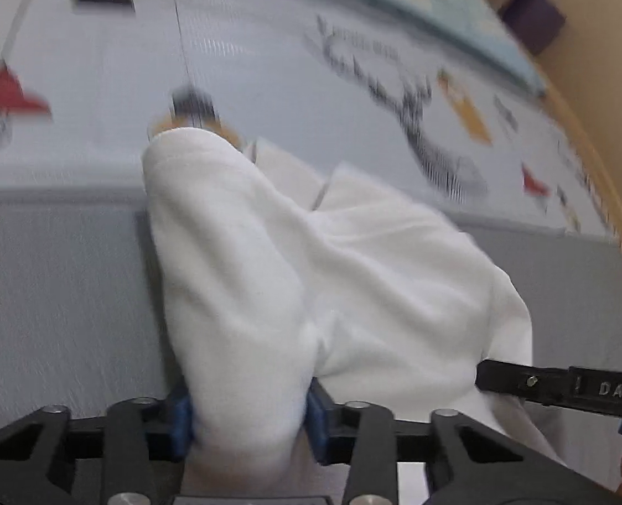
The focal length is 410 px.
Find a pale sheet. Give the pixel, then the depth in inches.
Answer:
column 209, row 26, 12.3in
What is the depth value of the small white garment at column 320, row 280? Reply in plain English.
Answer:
It's 7.5in away.
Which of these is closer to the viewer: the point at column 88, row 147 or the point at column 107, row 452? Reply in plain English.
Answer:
the point at column 107, row 452
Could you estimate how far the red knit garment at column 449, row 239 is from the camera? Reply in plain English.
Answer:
The camera can't see the red knit garment from here.
